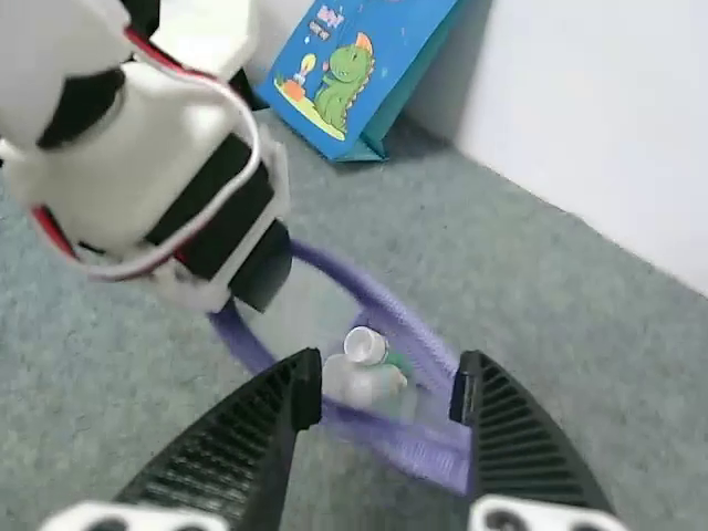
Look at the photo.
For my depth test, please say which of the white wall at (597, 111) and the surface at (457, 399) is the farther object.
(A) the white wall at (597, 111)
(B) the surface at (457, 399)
A

